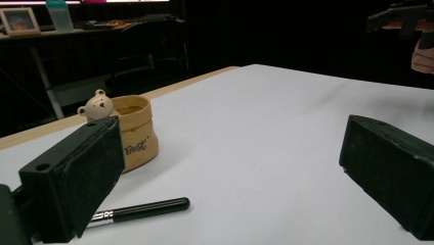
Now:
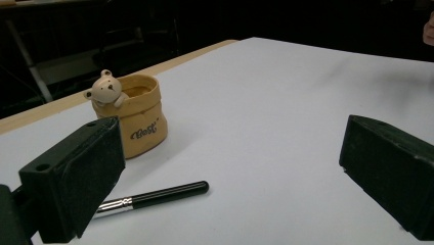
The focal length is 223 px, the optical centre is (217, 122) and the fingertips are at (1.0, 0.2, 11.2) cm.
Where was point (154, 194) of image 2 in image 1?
[134, 208]
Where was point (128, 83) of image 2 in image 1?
[124, 103]
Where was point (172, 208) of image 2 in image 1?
[151, 223]
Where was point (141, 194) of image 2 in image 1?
[123, 208]
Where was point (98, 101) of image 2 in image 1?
[90, 117]
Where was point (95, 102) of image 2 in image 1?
[88, 119]
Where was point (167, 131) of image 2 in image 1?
[158, 149]
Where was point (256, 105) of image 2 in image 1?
[249, 126]
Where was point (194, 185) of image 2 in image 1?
[175, 201]
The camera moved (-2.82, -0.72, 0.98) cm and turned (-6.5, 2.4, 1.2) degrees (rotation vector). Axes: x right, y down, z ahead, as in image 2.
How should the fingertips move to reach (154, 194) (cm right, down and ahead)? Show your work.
Same point in image 1: (134, 208)
Lens distortion: small
Without the rotation = (134, 208) rotated by (6.5, -2.4, -1.2) degrees = (128, 183)
Disparity in x = 128 - 154 = -26 px
Pixels from centre = 128 - 217 = -89 px
Depth = (focal length * move right - pixels from centre * move ahead) / disparity = (223 * (-2.82) - (-89) * 0.98) / (-26) = (-628.86 - (-87.22)) / (-26) = -541.64 / (-26) = 20.8 cm
Right of the camera = (x - centre x) * depth / focal length = (154 - 217) * 20.8 / 223 = -5.9 cm
Down from the camera = (y - centre y) * depth / focal length = (194 - 122) * 20.8 / 223 = 6.7 cm
Offset = (right, down, depth) - fingertips = (-5.9, 6.7, 20.8) - (1.0, 0.2, 11.2) = (-6.9, 6.5, 9.6) cm
Between the fingers? no
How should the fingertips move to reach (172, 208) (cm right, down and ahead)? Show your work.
Same point in image 1: (151, 223)
Lens distortion: small
Without the rotation = (151, 223) rotated by (6.5, -2.4, -1.2) degrees = (146, 196)
Disparity in x = 146 - 172 = -26 px
Pixels from centre = 146 - 217 = -71 px
Depth = (focal length * move right - pixels from centre * move ahead) / disparity = (223 * (-2.82) - (-71) * 0.98) / (-26) = (-628.86 - (-69.58)) / (-26) = -559.28 / (-26) = 21.5 cm
Right of the camera = (x - centre x) * depth / focal length = (172 - 217) * 21.5 / 223 = -4.3 cm
Down from the camera = (y - centre y) * depth / focal length = (208 - 122) * 21.5 / 223 = 8.3 cm
Offset = (right, down, depth) - fingertips = (-4.3, 8.3, 21.5) - (1.0, 0.2, 11.2) = (-5.3, 8.1, 10.3) cm
Between the fingers? no
